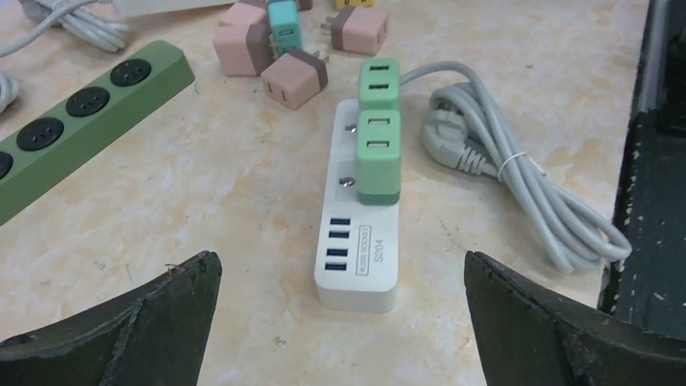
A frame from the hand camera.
To place a cup beside the white power strip located at (x=358, y=244) on the side away from the green socket strip located at (x=0, y=181), should it go left or right of the white power strip located at (x=358, y=244) in the image? Return JSON.
=> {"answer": "right"}
To nest the green socket strip located at (x=0, y=181) onto the white power strip located at (x=358, y=244), which horizontal direction must the green socket strip located at (x=0, y=181) move as the camera sees it: right or left? Return JSON.
=> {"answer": "right"}
